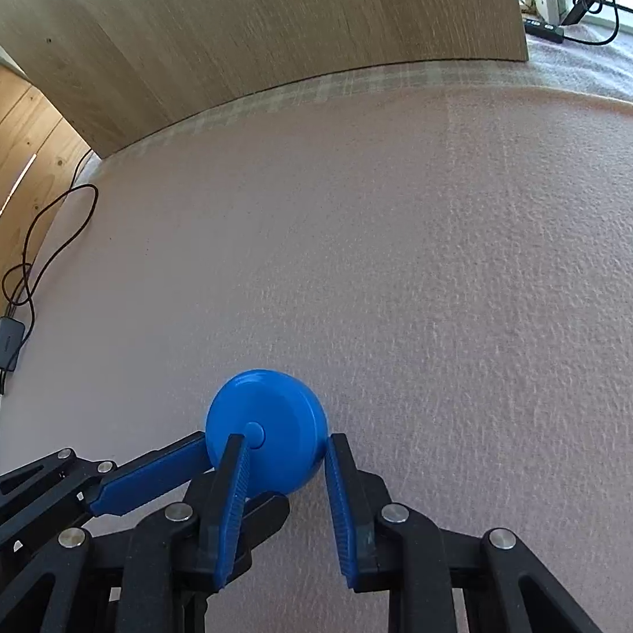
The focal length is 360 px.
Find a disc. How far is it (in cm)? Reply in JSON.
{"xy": [269, 406], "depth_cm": 12.6}
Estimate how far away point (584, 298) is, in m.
0.118
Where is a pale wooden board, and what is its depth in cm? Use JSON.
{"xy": [208, 51], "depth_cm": 24.8}
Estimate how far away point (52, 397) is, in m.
0.291
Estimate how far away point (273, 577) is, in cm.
15.0
